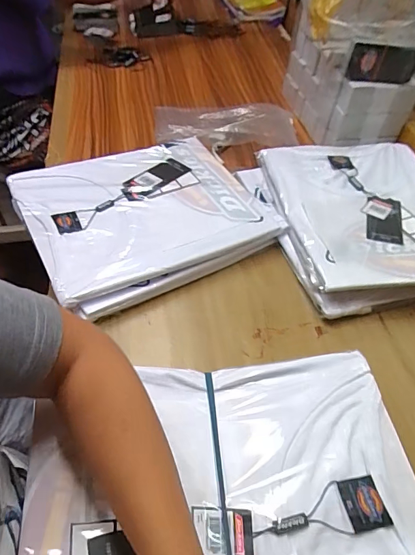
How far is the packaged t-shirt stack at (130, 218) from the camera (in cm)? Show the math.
Endpoints: (54, 294), (271, 205)
True size ~ 35.3 cm
Size in the image = sqrt((271 - 54)**2 + (294 - 205)**2) = 235 px
Focal length ~ 410 px
Distance from the camera = focal length * true size / size in the image = 410 * 35.3 / 235 = 61.6 cm
